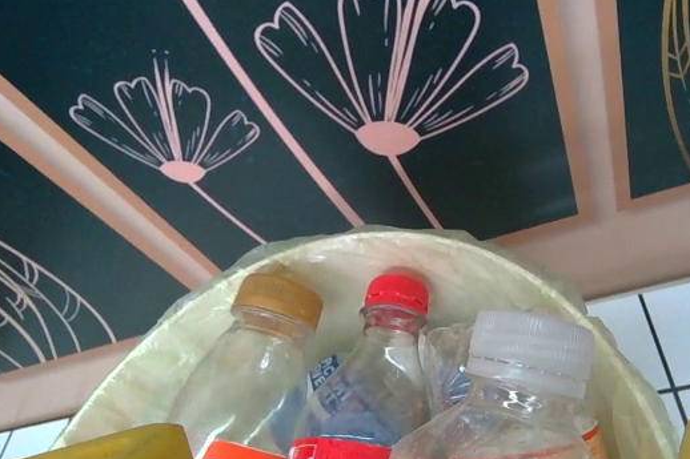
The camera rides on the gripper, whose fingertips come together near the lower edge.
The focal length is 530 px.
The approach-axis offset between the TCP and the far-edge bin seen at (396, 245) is 5.8 inches.
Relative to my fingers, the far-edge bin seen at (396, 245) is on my left.
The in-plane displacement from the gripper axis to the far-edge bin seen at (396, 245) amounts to 0.6 inches left and 1.2 inches down.
